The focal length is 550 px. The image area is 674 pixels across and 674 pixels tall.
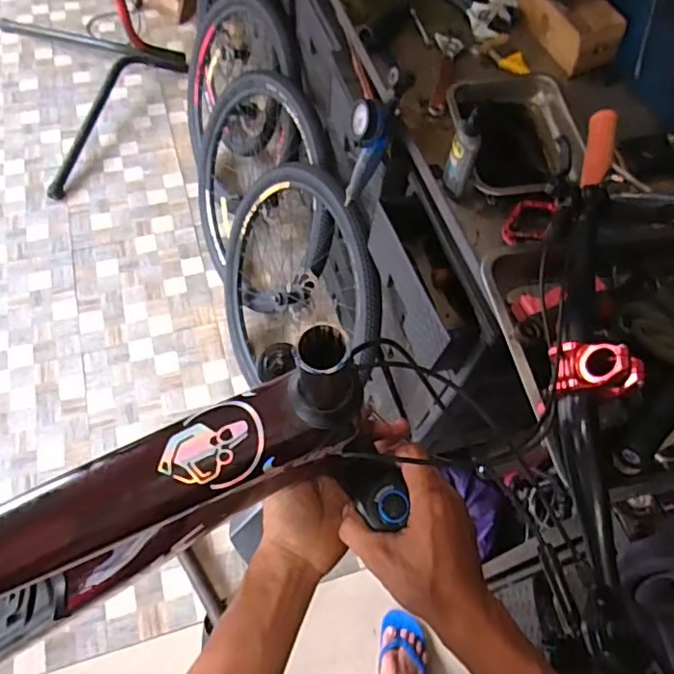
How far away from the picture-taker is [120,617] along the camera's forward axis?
1.284 meters

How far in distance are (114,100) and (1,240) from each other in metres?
0.704

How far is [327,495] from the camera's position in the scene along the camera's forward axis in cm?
47.1

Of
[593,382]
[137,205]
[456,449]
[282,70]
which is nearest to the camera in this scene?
[593,382]

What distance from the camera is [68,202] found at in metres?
1.909

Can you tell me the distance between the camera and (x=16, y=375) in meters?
1.566

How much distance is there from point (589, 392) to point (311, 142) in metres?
1.035

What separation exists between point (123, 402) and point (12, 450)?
0.300 meters

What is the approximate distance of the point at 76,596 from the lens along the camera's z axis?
43.0 cm

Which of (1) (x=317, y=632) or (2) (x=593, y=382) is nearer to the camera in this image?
(2) (x=593, y=382)

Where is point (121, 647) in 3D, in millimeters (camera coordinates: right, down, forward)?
(-493, 710, 1262)

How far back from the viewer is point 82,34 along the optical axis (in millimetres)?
2360

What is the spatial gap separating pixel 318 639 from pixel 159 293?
1090mm

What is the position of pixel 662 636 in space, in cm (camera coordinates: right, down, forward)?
(31.2, 28.7, 52.9)

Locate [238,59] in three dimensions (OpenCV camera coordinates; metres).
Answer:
(-0.330, -0.934, 1.858)

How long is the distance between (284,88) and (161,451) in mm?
1247

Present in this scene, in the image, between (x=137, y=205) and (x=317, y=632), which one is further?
(x=137, y=205)

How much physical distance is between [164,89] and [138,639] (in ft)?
6.322

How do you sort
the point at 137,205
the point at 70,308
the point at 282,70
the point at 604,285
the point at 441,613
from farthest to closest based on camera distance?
the point at 137,205, the point at 70,308, the point at 282,70, the point at 604,285, the point at 441,613

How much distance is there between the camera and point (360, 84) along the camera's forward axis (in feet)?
3.517

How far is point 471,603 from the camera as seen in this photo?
385mm

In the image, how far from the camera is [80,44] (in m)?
2.297
